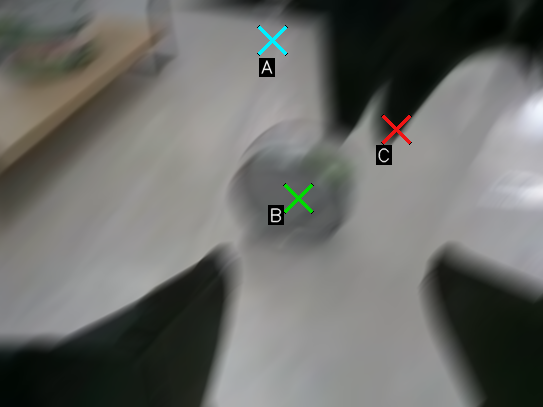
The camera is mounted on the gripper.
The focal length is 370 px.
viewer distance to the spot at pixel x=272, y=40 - 57.0 centimeters
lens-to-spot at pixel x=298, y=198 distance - 25.4 centimeters
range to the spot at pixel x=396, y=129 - 22.6 centimeters
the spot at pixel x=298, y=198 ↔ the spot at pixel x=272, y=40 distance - 40.3 centimeters
